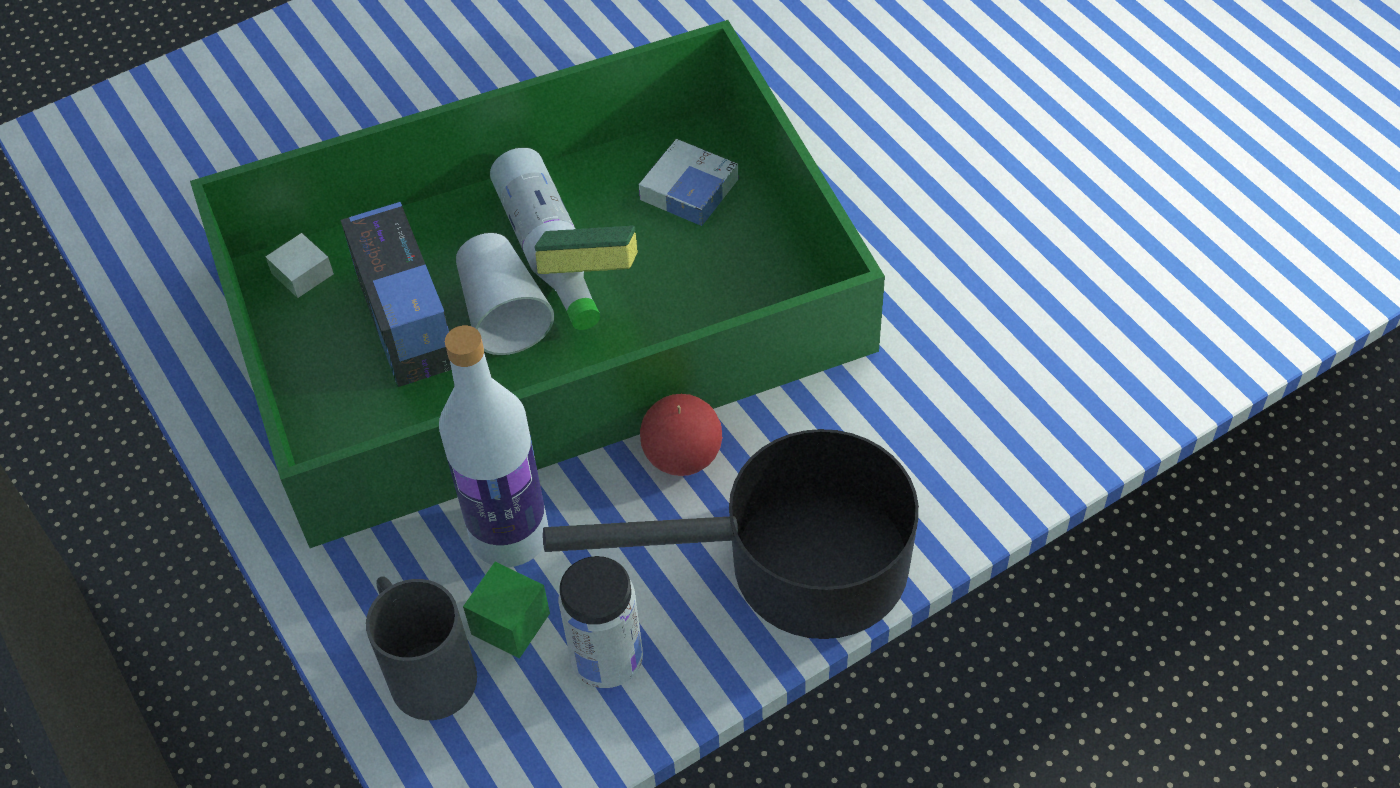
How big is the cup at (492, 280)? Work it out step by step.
Physical size: about 12.5 cm
Edges: (470, 240), (528, 347)
Apparent size = sqrt((528 - 470)^2 + (347 - 240)^2) = 122 px
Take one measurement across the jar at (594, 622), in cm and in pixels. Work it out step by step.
Physical size: about 6.3 cm
Edges: (564, 627), (637, 616)
Apparent size = sqrt((637 - 564)^2 + (627 - 616)^2) = 74 px
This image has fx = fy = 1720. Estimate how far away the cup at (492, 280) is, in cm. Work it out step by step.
Depth = focal length * physical size / apparent size = 1720 * 12.5 / 122 = 176.2 cm
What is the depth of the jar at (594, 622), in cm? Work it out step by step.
Depth = focal length * physical size / apparent size = 1720 * 6.3 / 74 = 146.4 cm
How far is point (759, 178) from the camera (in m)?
1.902
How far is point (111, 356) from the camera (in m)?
2.876
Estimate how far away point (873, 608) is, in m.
1.543
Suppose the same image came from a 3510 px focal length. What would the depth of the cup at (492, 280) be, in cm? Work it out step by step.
Depth = focal length * physical size / apparent size = 3510 * 12.5 / 122 = 359.6 cm
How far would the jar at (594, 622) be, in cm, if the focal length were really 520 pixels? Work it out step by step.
Depth = focal length * physical size / apparent size = 520 * 6.3 / 74 = 44.3 cm
